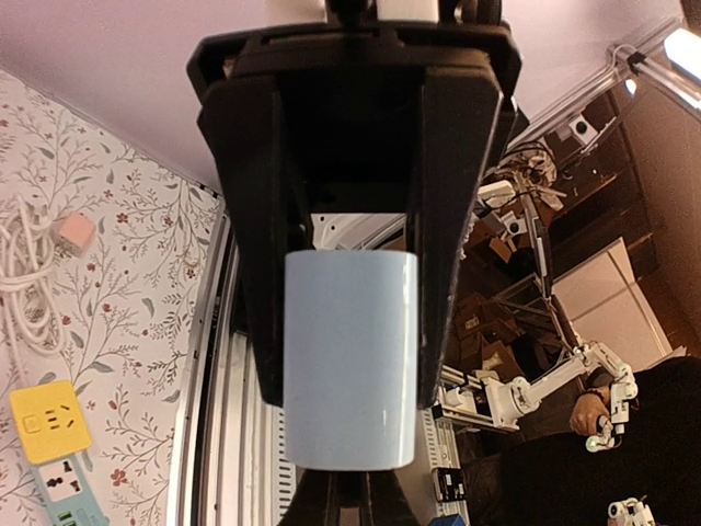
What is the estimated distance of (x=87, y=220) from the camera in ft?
1.277

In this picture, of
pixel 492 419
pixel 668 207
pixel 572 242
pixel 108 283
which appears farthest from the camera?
pixel 572 242

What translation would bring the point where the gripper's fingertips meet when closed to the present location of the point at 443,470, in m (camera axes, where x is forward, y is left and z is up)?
(0.546, -0.189, -0.368)

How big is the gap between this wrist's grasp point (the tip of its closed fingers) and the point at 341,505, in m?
0.031

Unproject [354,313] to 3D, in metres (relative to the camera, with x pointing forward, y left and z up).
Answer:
(0.068, -0.001, -0.010)

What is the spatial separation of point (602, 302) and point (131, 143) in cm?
426.9

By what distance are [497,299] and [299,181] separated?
3.863m

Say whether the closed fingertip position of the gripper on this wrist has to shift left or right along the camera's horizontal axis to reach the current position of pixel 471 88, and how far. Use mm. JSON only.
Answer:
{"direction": "right", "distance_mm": 29}

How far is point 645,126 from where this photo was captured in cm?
280.9

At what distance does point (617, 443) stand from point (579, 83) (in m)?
0.775

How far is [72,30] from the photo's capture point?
1.370 ft

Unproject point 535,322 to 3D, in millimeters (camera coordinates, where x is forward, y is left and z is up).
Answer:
(3234, -1798, -626)

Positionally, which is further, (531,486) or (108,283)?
(531,486)

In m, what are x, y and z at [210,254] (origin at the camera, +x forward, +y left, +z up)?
(0.558, 0.213, 0.004)

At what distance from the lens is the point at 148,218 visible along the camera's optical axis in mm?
498

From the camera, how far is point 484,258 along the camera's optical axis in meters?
4.139

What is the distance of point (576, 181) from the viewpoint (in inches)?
150.19

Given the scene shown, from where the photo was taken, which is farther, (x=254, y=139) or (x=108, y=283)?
(x=108, y=283)

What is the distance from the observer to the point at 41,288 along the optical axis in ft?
1.054

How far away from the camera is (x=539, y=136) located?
63.1 cm

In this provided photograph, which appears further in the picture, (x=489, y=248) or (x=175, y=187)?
(x=489, y=248)

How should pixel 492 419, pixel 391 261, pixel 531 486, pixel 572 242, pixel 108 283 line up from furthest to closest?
1. pixel 572 242
2. pixel 492 419
3. pixel 531 486
4. pixel 108 283
5. pixel 391 261

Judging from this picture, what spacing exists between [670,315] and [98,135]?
5.108 meters

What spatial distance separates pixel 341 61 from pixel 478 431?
1.027m

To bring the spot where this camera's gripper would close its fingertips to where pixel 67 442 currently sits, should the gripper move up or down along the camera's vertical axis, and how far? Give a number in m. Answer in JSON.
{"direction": "down", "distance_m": 0.093}

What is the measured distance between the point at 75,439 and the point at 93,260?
25.1 centimetres

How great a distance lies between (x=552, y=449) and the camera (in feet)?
2.414
